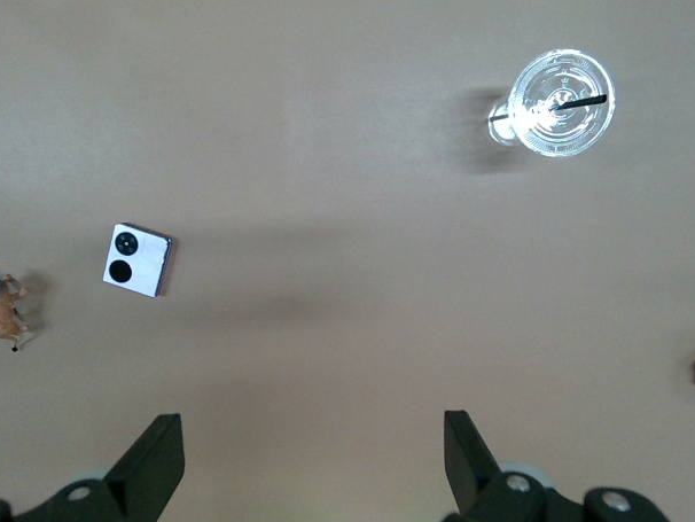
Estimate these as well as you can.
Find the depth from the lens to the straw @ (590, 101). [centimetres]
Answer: Around 37.9cm.
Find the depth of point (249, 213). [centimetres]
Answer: Around 58.6cm.
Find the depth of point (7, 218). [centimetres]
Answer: Around 60.1cm.
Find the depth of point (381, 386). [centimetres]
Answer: Around 62.5cm.
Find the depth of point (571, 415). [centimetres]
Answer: Around 62.2cm.
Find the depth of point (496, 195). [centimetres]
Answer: Around 56.9cm.
